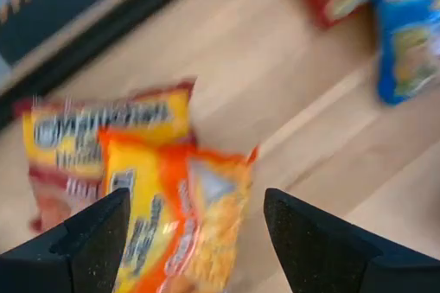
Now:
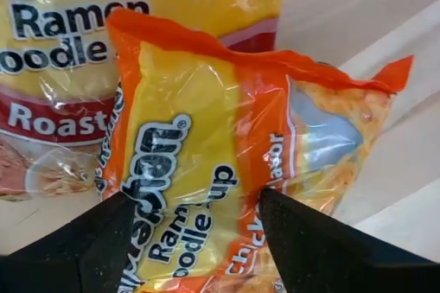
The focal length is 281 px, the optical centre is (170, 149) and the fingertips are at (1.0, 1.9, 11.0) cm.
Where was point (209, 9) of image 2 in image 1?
[155, 131]
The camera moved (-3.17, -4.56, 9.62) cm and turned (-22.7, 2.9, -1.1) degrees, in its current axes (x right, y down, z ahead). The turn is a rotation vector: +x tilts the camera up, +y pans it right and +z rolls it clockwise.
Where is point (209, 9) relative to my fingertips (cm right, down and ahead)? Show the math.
Same point in image 1: (155, 131)
Lens distortion: small
Corrected for the turn = (155, 131) rotated by (22.7, -2.9, 1.1) degrees = (140, 9)
Disparity in x = 140 - 209 = -69 px
Pixels from centre = 140 - 170 = -30 px
Depth = (focal length * move right - pixels from centre * move ahead) / disparity = (281 * (-3.17) - (-30) * 9.62) / (-69) = (-890.77 - (-288.6)) / (-69) = -602.17 / (-69) = 8.7 cm
Right of the camera = (x - centre x) * depth / focal length = (209 - 170) * 8.7 / 281 = 1.2 cm
Down from the camera = (y - centre y) * depth / focal length = (9 - 149) * 8.7 / 281 = -4.3 cm
Offset = (right, down, depth) - fingertips = (1.2, -4.3, 8.7) - (1.0, 1.9, 11.0) = (0.2, -6.2, -2.3) cm
Would closing now pinch that exact spot? no
